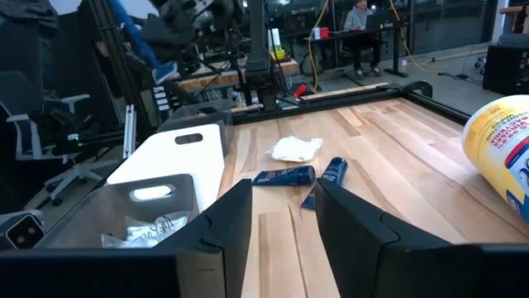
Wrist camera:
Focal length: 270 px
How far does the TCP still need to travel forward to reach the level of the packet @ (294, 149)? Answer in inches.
15.0 in

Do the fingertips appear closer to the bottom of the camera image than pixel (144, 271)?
no

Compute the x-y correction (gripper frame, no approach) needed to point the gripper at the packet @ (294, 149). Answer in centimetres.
right 4.6 cm / down 12.2 cm

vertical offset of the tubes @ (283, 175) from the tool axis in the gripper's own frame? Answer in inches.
down 5.3 in

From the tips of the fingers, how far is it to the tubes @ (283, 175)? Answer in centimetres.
32.5 cm

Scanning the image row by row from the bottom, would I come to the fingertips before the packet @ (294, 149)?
yes

